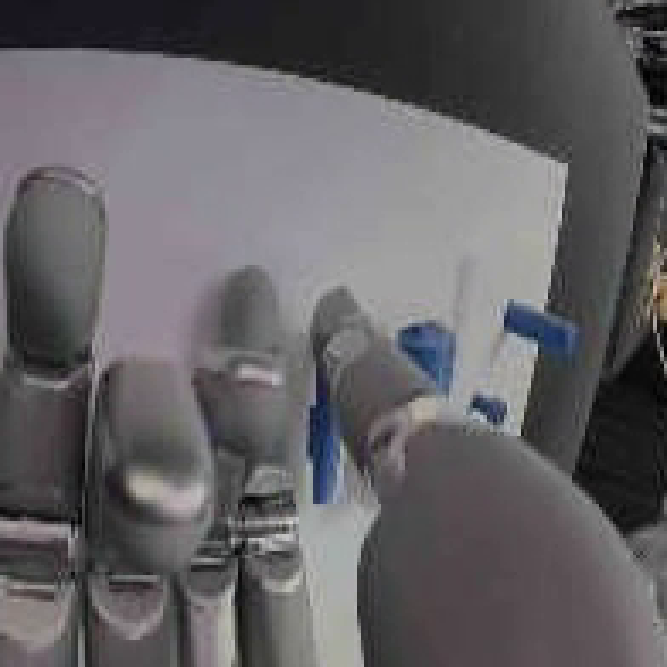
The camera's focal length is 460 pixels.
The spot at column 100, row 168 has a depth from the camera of ten centimetres.
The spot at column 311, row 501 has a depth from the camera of eighteen centimetres.
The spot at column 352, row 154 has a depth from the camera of sixteen centimetres.
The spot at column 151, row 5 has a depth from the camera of ten centimetres.
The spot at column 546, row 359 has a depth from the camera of forty centimetres.
